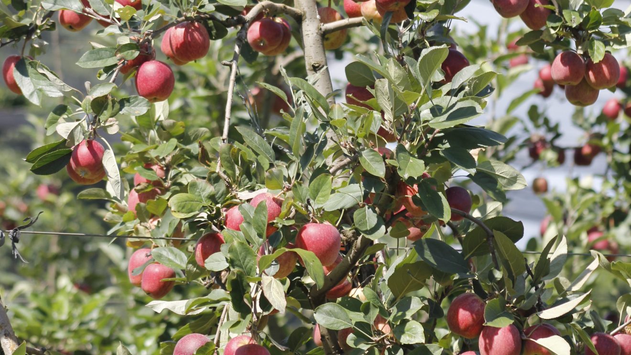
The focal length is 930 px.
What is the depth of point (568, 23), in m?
1.66
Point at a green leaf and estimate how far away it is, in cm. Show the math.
Location: (441, 256)
Edges: (414, 242), (468, 270)
Size in the image = sqrt((468 - 414)**2 + (270 - 242)**2) = 61 px
True size ~ 9.5 cm
Distance from the camera = focal length * true size / size in the image = 930 * 9.5 / 61 = 144.8 cm
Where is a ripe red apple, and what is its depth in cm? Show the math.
Location: (466, 315)
Edges: (463, 337), (469, 293)
Size in the image = sqrt((469 - 463)**2 + (337 - 293)**2) = 44 px
True size ~ 6.9 cm
Distance from the camera = focal length * true size / size in the image = 930 * 6.9 / 44 = 145.8 cm
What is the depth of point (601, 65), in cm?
170.7
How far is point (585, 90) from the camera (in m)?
1.77
